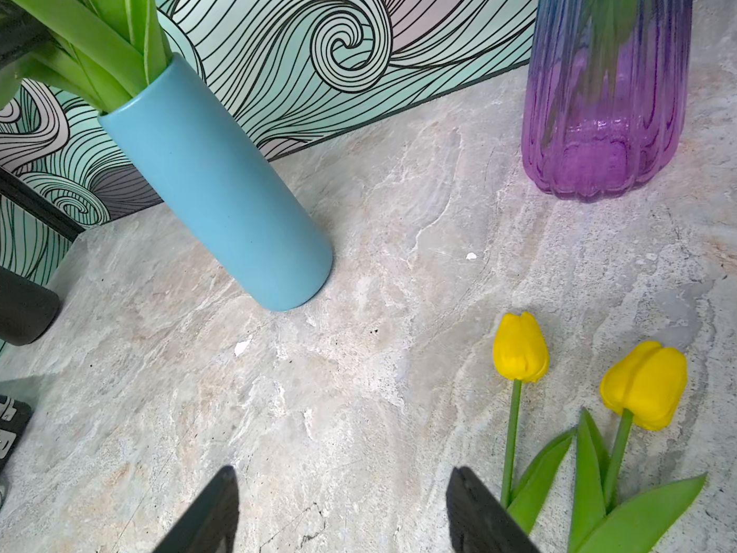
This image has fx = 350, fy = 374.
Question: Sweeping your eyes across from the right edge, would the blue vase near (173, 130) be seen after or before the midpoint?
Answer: After.

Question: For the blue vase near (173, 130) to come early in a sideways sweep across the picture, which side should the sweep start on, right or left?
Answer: Left.

